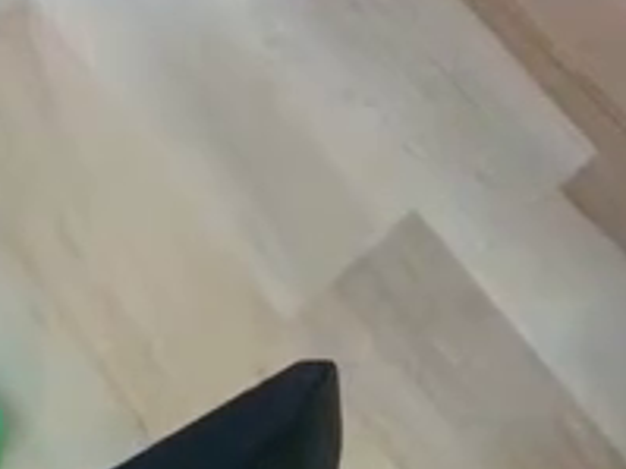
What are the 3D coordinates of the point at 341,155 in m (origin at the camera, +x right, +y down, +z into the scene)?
(0.008, -0.020, 0.266)

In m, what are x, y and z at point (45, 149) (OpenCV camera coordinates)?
(-0.069, -0.023, 0.297)

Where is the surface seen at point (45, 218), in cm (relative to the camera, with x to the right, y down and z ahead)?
(-6.8, -0.4, 29.3)

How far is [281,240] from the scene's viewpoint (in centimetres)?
26.8

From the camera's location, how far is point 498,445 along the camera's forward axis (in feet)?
0.787

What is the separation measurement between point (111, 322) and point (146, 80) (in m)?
0.065

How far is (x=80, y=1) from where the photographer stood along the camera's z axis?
0.301m

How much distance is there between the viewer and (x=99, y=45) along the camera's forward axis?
0.297m

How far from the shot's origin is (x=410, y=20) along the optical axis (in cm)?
26.6

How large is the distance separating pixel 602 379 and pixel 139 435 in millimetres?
118

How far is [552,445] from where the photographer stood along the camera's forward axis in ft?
0.771

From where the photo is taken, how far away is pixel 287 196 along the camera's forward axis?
0.884 ft

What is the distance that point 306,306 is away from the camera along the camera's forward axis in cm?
26.3

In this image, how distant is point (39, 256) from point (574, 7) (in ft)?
0.506

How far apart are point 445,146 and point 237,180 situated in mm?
55

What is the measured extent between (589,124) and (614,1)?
0.105ft

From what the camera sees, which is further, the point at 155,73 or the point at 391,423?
the point at 155,73

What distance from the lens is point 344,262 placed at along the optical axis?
261 mm
